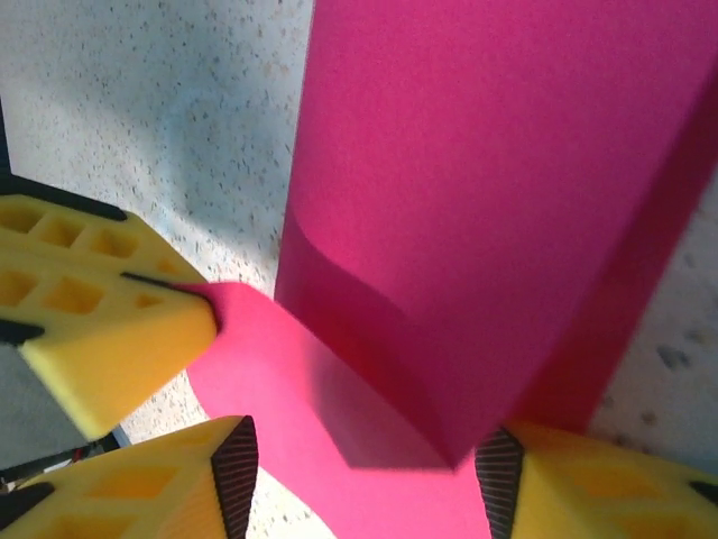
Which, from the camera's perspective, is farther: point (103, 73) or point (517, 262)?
point (103, 73)

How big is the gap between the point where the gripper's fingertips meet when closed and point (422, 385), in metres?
0.02

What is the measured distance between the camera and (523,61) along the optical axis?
0.07 m

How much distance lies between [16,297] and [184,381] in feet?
0.45

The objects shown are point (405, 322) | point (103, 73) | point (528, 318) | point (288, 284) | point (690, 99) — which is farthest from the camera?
point (103, 73)

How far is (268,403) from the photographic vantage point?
13.4 cm

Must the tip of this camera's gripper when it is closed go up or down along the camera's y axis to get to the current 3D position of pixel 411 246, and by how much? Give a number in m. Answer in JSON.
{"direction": "up", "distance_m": 0.041}

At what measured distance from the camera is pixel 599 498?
60 mm

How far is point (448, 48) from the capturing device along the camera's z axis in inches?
3.34

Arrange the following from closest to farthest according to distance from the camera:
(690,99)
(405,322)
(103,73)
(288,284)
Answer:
(690,99), (405,322), (288,284), (103,73)

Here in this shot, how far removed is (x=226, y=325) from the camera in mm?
119

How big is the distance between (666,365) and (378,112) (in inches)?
2.95

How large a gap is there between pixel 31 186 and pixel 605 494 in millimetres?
145

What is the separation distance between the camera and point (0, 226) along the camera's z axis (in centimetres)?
10.9

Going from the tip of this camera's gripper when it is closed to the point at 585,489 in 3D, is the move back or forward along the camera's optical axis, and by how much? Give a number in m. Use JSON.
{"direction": "back", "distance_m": 0.030}

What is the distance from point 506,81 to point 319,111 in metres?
0.05

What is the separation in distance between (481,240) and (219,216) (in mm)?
115

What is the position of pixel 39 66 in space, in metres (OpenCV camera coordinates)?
(-0.245, -0.158, 0.332)

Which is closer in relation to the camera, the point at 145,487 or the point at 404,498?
the point at 145,487

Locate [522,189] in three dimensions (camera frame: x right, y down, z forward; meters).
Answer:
(0.029, -0.015, 0.079)

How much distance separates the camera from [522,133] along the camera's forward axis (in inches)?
3.06

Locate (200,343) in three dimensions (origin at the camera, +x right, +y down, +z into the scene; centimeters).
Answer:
(-4.2, 1.8, 11.5)

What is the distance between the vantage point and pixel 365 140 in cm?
10.4

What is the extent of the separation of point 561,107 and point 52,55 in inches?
14.11

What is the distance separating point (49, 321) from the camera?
0.09m

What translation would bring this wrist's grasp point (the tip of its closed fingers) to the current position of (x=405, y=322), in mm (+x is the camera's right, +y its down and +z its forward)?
(9, -23, 10)

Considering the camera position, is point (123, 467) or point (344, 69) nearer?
point (123, 467)
